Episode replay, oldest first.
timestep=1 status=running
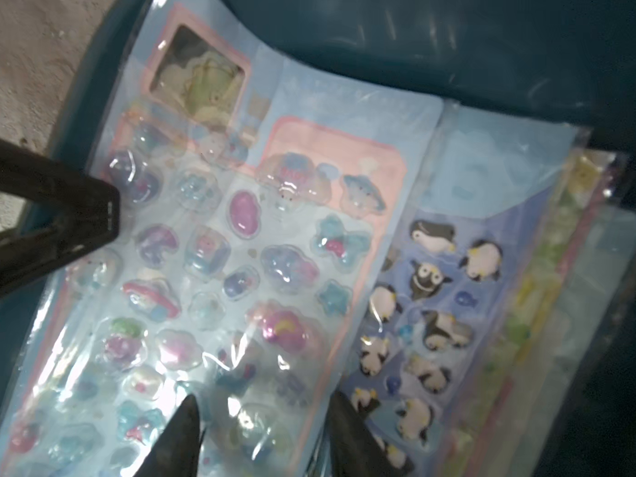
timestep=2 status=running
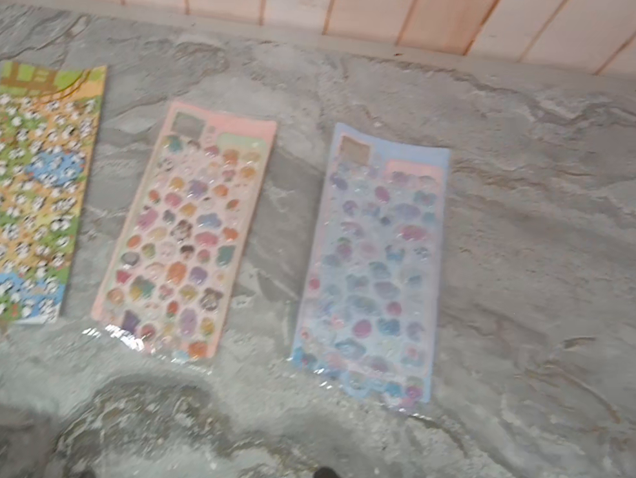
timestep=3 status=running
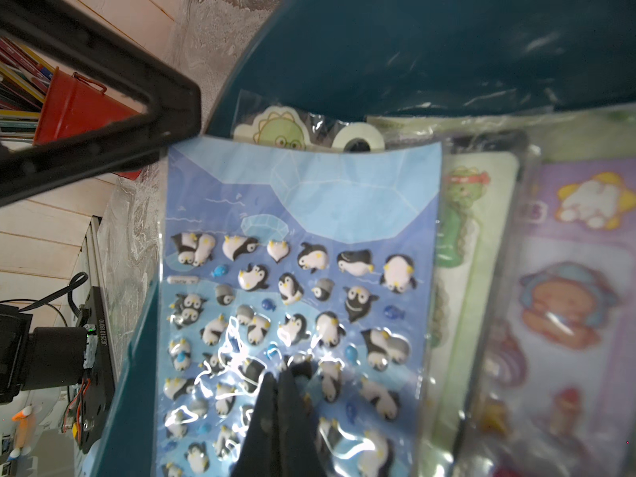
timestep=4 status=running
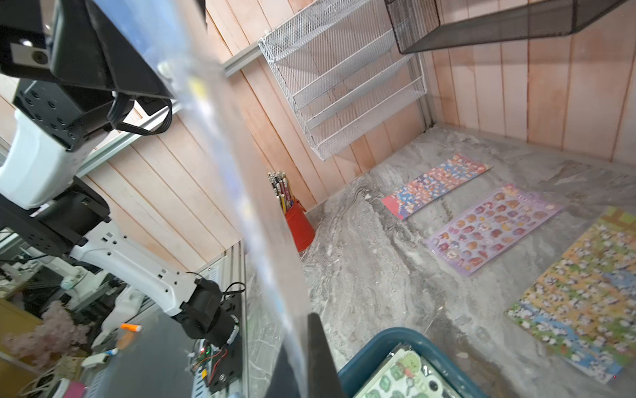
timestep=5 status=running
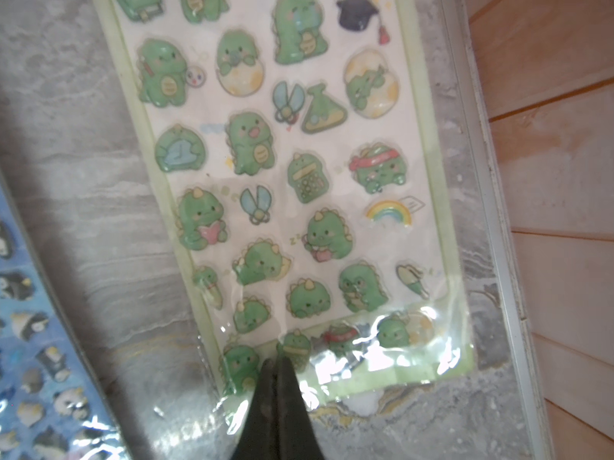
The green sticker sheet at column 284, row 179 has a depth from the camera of 9.1 cm.
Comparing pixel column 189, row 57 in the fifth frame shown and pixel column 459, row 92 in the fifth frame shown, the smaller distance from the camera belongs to pixel column 189, row 57 in the fifth frame shown.
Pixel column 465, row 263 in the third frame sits 8.3 cm from the camera.
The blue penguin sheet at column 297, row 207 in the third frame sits 9.3 cm from the camera.
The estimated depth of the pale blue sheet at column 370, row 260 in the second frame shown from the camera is 34.3 cm.
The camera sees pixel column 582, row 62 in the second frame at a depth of 46.7 cm.
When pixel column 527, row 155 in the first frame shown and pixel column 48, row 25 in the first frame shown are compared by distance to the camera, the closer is pixel column 527, row 155 in the first frame shown.
